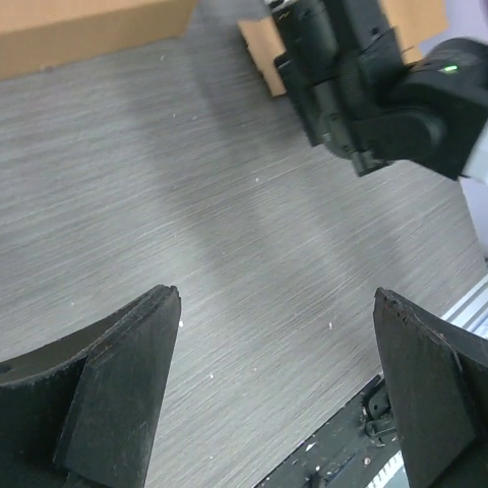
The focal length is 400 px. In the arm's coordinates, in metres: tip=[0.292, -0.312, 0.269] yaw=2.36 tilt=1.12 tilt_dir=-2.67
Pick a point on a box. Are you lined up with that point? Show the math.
Box: at (9, 38)
Spot straight below the gripper: (123, 301)
Error right in the picture ≈ -0.099 m
Error up in the picture ≈ 0.178 m
Picture right, in the arm's axes = (cos(yaw), sin(yaw)) = (cos(2.36), sin(2.36)) = (-0.710, 0.704)
Picture up, in the arm's axes = (-sin(yaw), cos(yaw)) = (-0.704, -0.710)
Move = error right * picture right + error up * picture up = -0.099 * (-0.710, 0.704) + 0.178 * (-0.704, -0.710) = (-0.055, -0.196) m
Goal = tip + move = (0.292, -0.312) + (-0.055, -0.196) = (0.237, -0.508) m
Distance to move = sqrt((-0.055)^2 + (-0.196)^2) = 0.204 m
Lined up (within 0.02 m)? 0.204 >= 0.02, so no
